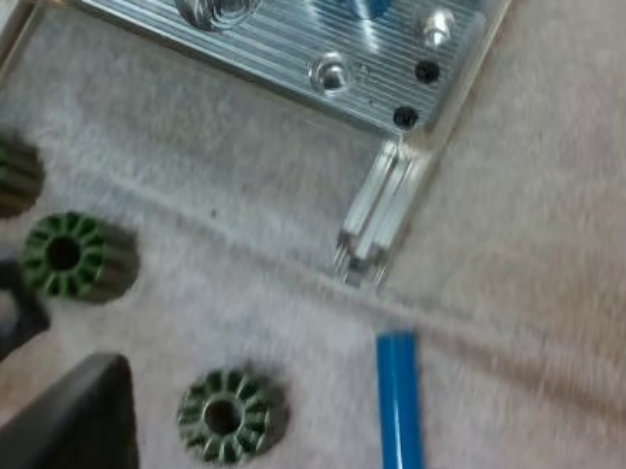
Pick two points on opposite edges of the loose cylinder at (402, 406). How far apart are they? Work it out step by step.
Actual size ≈ 1.8 cm
Opposite edges: (379, 408), (419, 406)
Size in the image = √((419 − 379)² + (408 − 406)²) = 40 px
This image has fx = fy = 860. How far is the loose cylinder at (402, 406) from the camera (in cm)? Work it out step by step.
Depth = focal length × actual size ÷ size in the image = 860 × 1.8 ÷ 40 = 38.7 cm
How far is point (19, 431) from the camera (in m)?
0.09
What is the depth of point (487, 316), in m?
0.39
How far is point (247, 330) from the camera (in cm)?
40.9
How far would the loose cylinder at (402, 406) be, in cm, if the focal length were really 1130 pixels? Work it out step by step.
Depth = focal length × actual size ÷ size in the image = 1130 × 1.8 ÷ 40 = 50.9 cm
